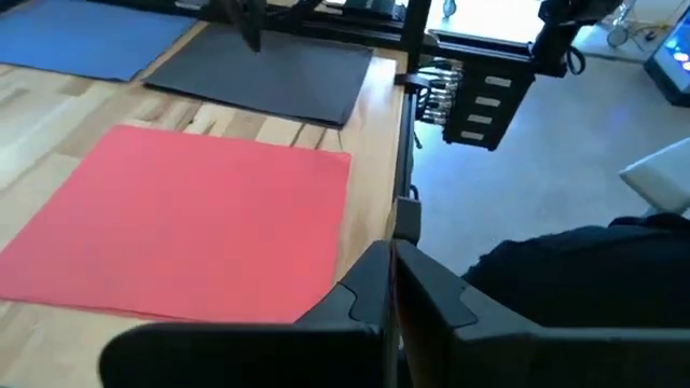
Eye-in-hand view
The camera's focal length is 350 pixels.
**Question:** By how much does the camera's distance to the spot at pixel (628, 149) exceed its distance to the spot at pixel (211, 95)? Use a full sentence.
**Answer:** The difference in camera distance, the spot at pixel (628, 149) minus the spot at pixel (211, 95), is 47.6 inches.

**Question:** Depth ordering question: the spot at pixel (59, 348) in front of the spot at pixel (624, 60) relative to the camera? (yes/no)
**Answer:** Yes

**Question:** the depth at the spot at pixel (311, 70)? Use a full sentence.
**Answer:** Along the camera's viewing axis, the spot at pixel (311, 70) is 22.6 inches out.

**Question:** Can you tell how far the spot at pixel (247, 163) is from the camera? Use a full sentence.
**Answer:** Seen from the camera, the spot at pixel (247, 163) lies at a depth of 16.9 inches.

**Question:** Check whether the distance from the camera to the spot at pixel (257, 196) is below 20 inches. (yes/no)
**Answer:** Yes

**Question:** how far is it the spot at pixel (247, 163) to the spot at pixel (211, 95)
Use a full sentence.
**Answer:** The spot at pixel (211, 95) lies at a distance from the spot at pixel (247, 163) of about 6.1 inches.

